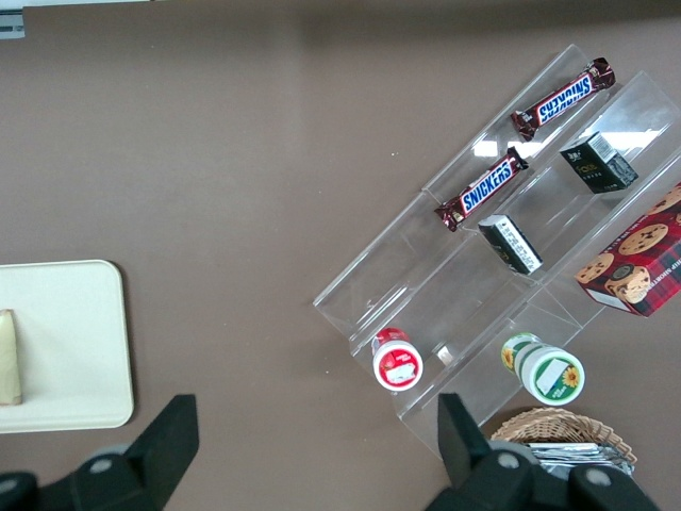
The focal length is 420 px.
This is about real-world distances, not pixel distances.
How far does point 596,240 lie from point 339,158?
343 millimetres

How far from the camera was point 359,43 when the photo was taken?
1.966 feet

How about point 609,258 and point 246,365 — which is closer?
point 609,258

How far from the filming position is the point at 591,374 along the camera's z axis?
0.632 meters

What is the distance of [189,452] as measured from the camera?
13.6cm

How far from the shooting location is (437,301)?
0.620 metres

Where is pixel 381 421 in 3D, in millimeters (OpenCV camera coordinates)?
(52, 256, 642)

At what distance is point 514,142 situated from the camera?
1.987 feet

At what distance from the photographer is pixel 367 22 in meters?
0.597

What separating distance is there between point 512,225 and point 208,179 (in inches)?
16.43

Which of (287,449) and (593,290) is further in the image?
(287,449)

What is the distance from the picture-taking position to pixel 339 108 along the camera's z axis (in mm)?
607

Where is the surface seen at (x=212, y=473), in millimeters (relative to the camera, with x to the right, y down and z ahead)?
(-205, 336, 646)

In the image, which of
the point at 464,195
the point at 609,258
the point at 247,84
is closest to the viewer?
the point at 609,258

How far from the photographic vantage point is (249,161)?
0.611m

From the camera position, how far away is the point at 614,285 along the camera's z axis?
41.8 cm

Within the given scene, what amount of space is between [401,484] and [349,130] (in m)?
0.540

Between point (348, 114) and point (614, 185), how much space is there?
349 millimetres

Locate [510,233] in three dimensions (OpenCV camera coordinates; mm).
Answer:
(176, -20, 456)

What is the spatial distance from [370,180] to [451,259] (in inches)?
6.50

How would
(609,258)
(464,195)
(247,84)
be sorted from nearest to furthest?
1. (609,258)
2. (464,195)
3. (247,84)

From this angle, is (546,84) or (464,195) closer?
(464,195)

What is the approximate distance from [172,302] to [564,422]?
0.602m
